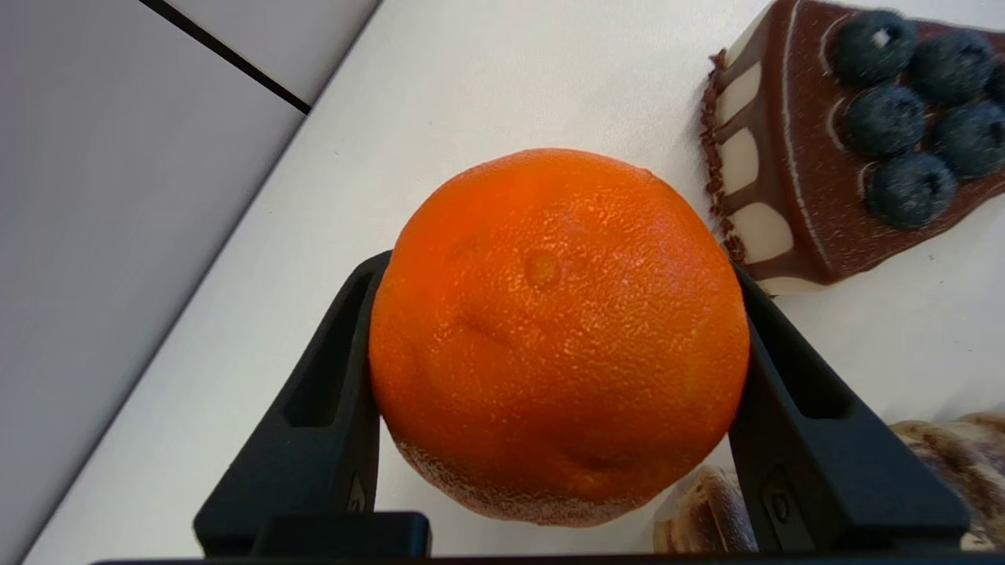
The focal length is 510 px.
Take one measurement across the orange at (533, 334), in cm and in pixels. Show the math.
Actual size ≈ 6.4 cm
Opposite edges: (372, 313), (748, 362)
Size in the image = sqrt((748 - 372)^2 + (362 - 313)^2) = 379 px
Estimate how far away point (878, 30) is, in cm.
11.0
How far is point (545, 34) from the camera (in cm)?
17.2
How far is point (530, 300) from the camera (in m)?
0.073
